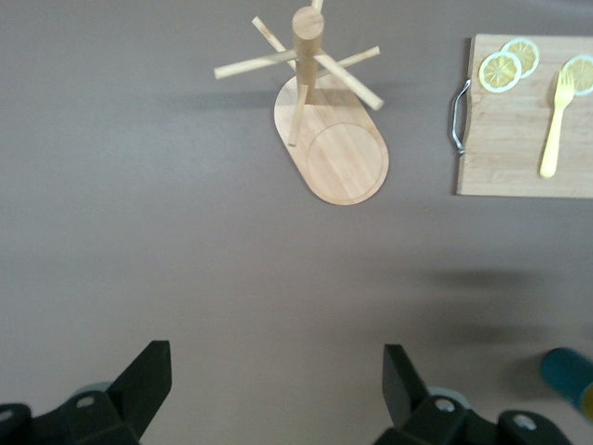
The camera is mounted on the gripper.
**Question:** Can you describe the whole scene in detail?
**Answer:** A wooden stand with several pegs sticking out of a central post sits on a plain grey surface, and to its right is a wooden board with a metal handle, holding lemon slices and a pale yellow fork. Two black gripper fingers reach in from the bottom of the view, and a teal object with a yellowish end is partly visible at the lower right.

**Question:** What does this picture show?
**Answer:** It shows a robot gripper's view of a wooden peg stand and a wooden board with lemon slices and a yellow fork on it.

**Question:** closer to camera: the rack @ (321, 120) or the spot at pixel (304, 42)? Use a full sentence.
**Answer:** In the depth comparison of the rack @ (321, 120) and the spot at pixel (304, 42), the closer one is the spot at pixel (304, 42).

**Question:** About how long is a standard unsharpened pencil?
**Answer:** A standard unsharpened pencil is about 19 centimetres long.

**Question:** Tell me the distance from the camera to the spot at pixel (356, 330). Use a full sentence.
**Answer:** Seen from the camera, the spot at pixel (356, 330) lies at a depth of 24.4 inches.

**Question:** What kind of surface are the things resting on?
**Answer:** They are on a plain, smooth grey surface.

